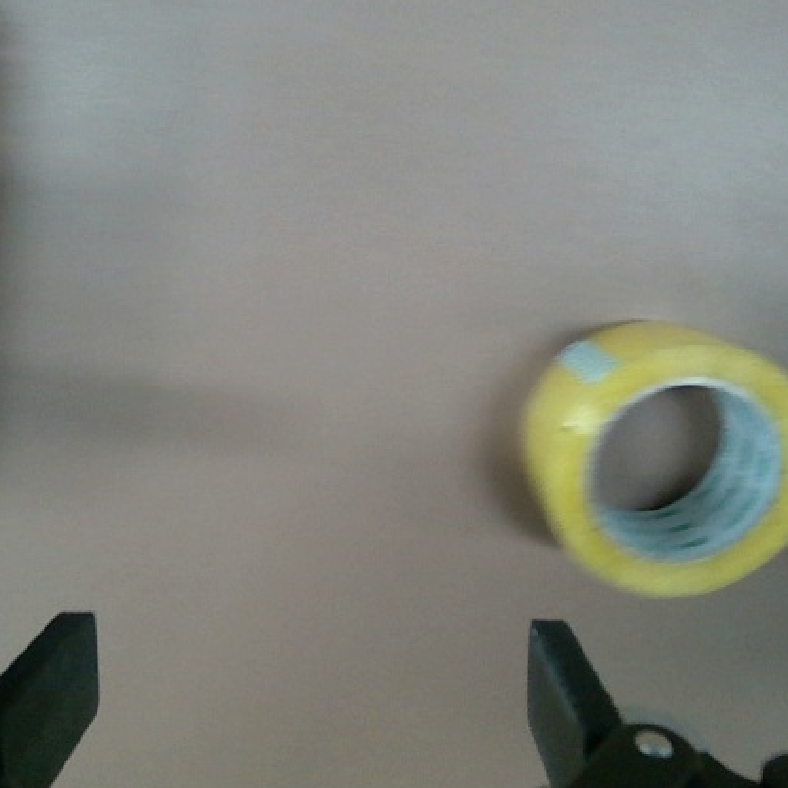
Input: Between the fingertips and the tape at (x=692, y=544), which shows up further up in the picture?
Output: the tape at (x=692, y=544)
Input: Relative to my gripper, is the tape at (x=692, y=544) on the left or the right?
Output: right
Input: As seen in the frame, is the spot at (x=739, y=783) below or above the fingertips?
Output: below
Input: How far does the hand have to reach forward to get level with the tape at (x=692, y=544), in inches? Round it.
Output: 6 inches
